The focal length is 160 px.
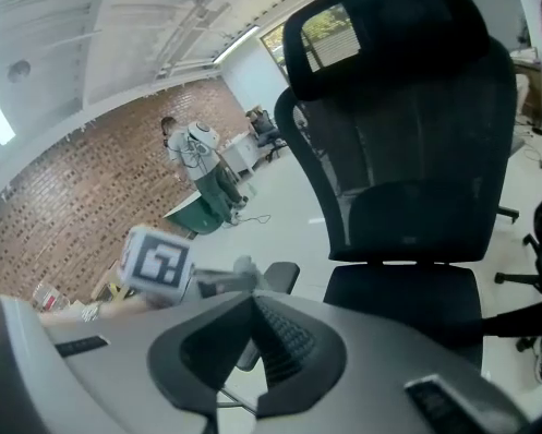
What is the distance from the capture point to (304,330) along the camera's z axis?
67mm

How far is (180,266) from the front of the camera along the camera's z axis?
0.16 meters

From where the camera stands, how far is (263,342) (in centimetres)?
9.1

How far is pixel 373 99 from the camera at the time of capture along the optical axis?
0.24 meters

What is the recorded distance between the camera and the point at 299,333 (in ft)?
0.23

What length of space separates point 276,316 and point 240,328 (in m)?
0.03

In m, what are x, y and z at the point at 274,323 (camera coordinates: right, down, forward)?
(0.003, 0.058, 0.082)

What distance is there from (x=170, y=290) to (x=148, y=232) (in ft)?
0.22

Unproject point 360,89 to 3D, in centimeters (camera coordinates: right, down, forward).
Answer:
(16.5, -22.3, 23.4)

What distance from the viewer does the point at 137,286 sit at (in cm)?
13.0

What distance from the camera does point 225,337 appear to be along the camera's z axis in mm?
74

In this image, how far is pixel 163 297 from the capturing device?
0.474 ft

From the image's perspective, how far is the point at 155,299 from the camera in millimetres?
144

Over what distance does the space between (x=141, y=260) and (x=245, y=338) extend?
5.16 inches

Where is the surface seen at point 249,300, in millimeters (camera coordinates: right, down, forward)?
(-12, 51, 94)
